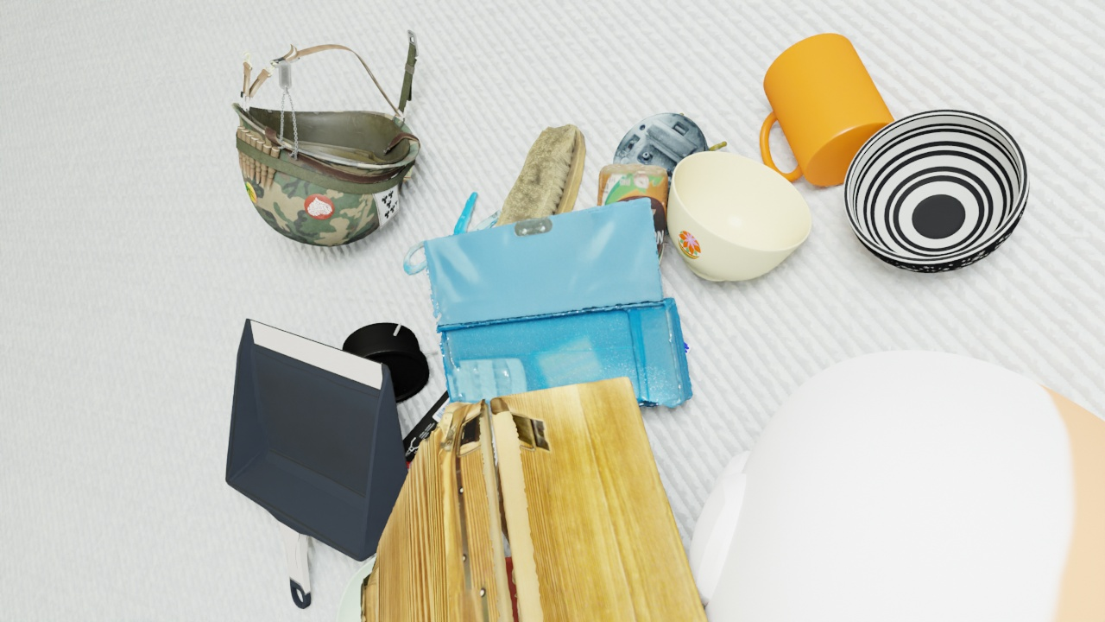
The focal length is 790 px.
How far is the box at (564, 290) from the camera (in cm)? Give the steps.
Opposite edges: (405, 271), (661, 273)
Actual size ≈ 22.2 cm
Size in pixels = √((661 − 405)² + (273 − 271)²) = 256 px
Distance = focal length × actual size ÷ size in pixels = 790 × 22.2 ÷ 256 = 68.5 cm
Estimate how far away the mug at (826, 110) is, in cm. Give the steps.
Opposite edges: (826, 33), (826, 187)
Actual size ≈ 12.8 cm
Size in pixels = 187 − 33 = 154 px
Distance = focal length × actual size ÷ size in pixels = 790 × 12.8 ÷ 154 = 65.7 cm
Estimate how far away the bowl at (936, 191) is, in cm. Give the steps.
Opposite edges: (844, 191), (1028, 191)
Actual size ≈ 13.7 cm
Size in pixels = 1028 − 844 = 184 px
Distance = focal length × actual size ÷ size in pixels = 790 × 13.7 ÷ 184 = 58.8 cm
